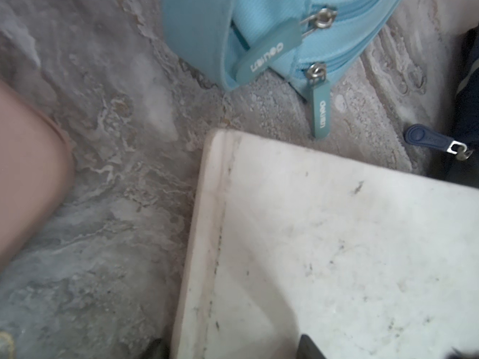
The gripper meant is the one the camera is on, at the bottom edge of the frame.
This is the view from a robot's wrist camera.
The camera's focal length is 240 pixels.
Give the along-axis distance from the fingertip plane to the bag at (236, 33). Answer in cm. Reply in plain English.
Measured along the approach axis, the fingertips are short of the bag at (236, 33) by 6.1cm.
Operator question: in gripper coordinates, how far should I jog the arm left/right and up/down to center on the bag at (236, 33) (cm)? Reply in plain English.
To line the gripper up with the bag at (236, 33) in its own frame, it should move 0.4cm to the right and 10.5cm up.
